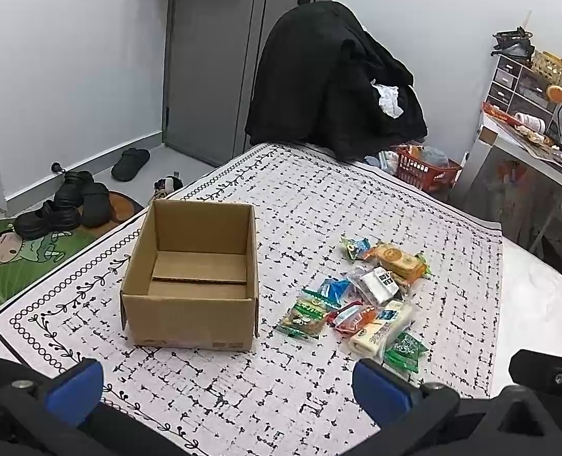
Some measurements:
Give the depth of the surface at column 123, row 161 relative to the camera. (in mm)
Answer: 1610 millimetres
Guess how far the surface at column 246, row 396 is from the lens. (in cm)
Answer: 40.8 centimetres
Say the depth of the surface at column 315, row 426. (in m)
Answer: 0.383 metres
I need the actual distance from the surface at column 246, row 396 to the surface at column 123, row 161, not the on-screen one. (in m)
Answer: 1.463 metres
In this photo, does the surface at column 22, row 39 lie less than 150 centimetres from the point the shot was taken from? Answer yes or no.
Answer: Yes
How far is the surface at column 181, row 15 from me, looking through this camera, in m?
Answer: 1.536 metres
